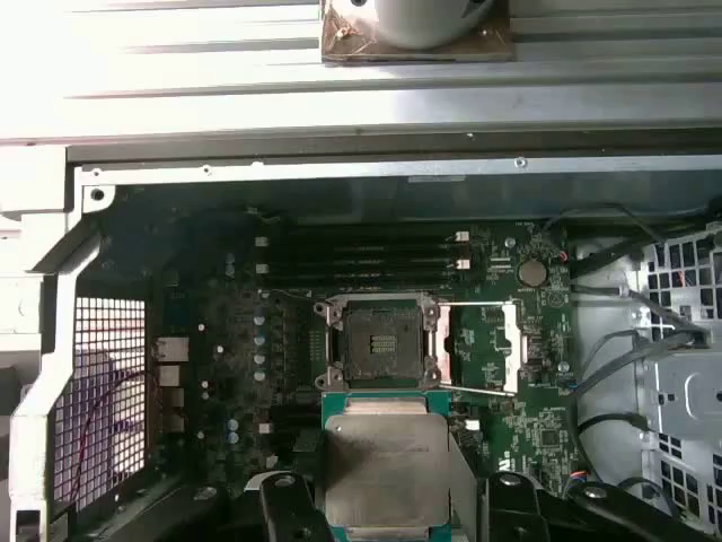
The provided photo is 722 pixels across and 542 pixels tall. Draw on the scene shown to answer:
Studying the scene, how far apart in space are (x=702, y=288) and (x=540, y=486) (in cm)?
17.6

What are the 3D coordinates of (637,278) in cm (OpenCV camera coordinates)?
(22.2, 0.2, 35.2)

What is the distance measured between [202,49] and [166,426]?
0.313 meters

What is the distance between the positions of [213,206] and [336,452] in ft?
0.614

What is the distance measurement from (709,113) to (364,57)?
283 millimetres

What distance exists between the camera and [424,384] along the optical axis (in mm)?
328

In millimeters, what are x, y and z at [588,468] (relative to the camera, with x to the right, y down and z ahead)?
(165, 138, 318)

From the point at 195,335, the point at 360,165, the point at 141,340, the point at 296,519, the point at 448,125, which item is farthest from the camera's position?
the point at 448,125

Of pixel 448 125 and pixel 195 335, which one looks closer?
pixel 195 335

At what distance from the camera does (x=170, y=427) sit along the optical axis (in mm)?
320

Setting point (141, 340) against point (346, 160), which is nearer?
point (346, 160)

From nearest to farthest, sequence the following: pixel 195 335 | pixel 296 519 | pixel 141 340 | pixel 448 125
pixel 296 519
pixel 141 340
pixel 195 335
pixel 448 125

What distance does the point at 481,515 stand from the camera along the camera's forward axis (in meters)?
0.108

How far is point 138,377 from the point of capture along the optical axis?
0.294 meters

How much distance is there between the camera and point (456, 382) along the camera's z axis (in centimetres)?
33.4

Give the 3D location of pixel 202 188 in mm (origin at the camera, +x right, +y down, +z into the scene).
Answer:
(-86, -48, 246)

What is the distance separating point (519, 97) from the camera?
1.212 feet

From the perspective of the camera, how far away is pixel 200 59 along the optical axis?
0.386 m

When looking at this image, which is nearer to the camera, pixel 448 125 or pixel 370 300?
pixel 370 300

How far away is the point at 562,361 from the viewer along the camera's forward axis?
333mm

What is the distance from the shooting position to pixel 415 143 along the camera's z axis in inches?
7.70
